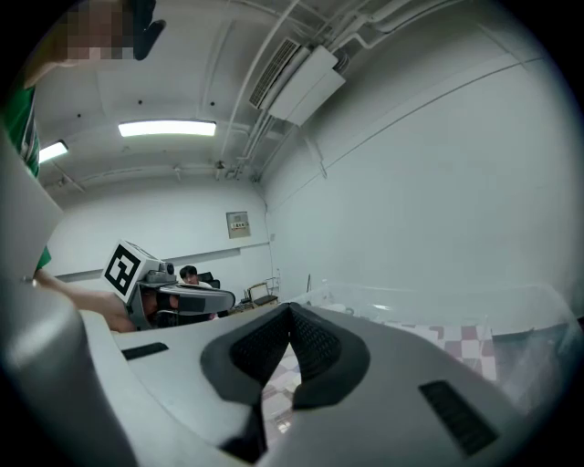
The photo places the spot at [394, 203] at a depth of 108 cm.
The spot at [252, 274] has a depth from the camera of 277 cm.
The camera's distance to the spot at [293, 166] comes out to 214 cm.
Measured from the camera, the spot at [390, 138] is 97 cm away.
In the real scene, the spot at [390, 138] and the spot at [202, 205] are separated by 305 cm, point to point.
